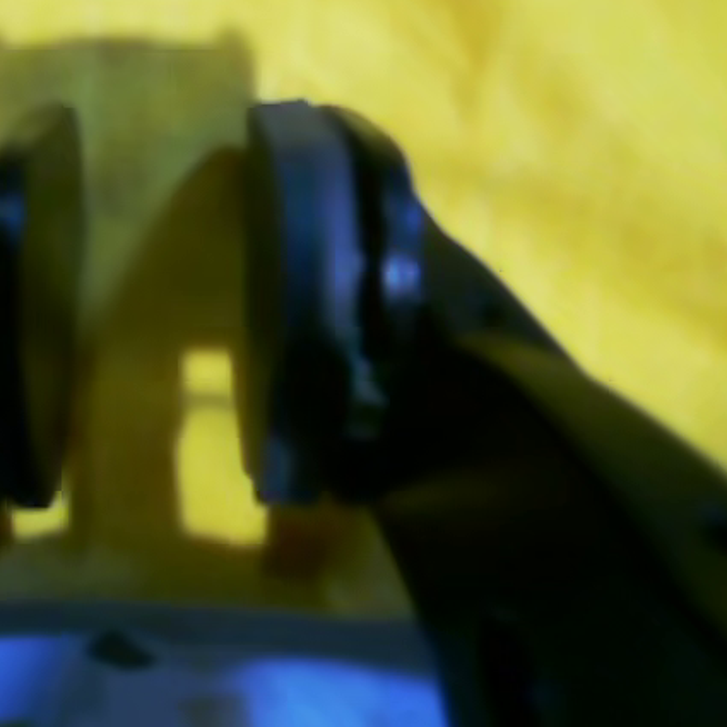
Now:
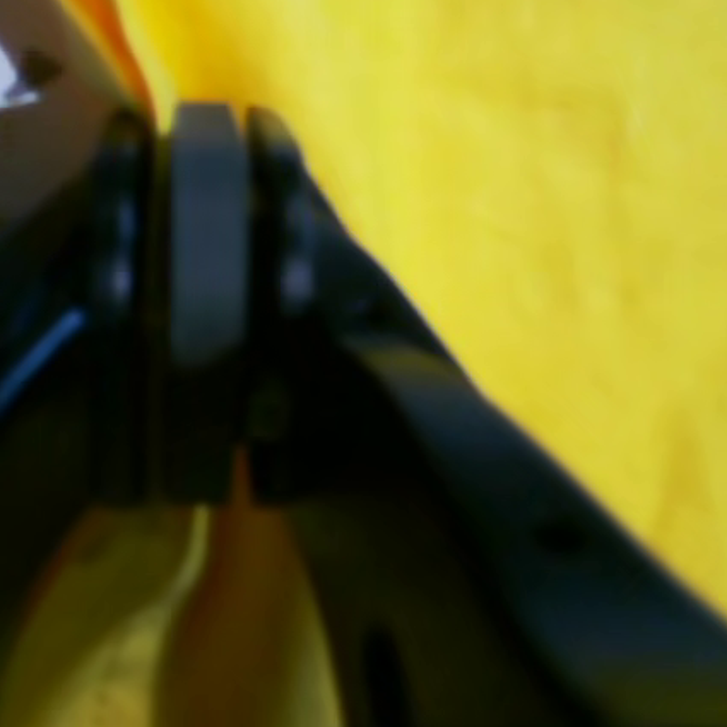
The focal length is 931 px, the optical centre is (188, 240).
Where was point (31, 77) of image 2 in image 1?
out of view
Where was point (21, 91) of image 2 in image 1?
out of view
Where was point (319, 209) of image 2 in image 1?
on the gripper
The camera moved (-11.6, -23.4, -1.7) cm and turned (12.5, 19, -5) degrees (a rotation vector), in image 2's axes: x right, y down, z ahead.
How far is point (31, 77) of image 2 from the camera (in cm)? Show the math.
In image 1: out of view, so can't triangulate
Depth by eye ~ 13.1 cm
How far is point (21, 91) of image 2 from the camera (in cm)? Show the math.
In image 1: out of view, so can't triangulate
Depth by eye ~ 13.0 cm
